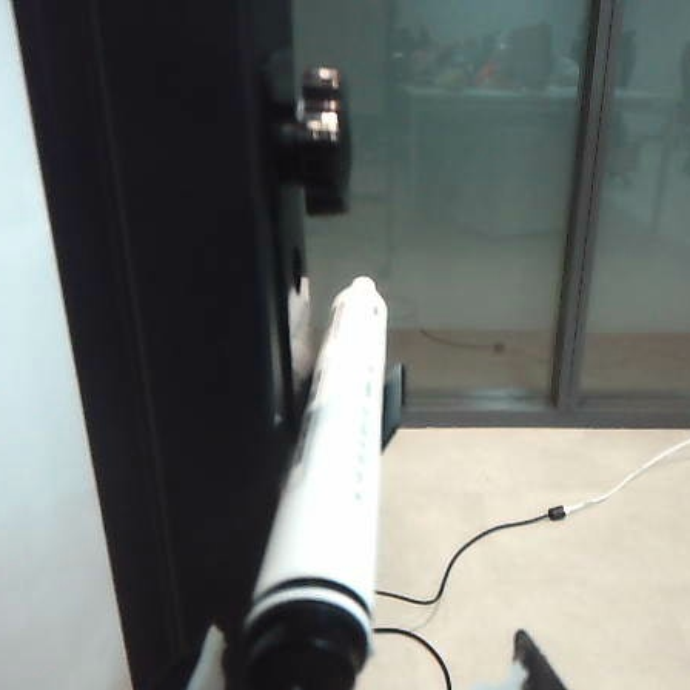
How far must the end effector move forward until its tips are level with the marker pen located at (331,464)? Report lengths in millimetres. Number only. 21
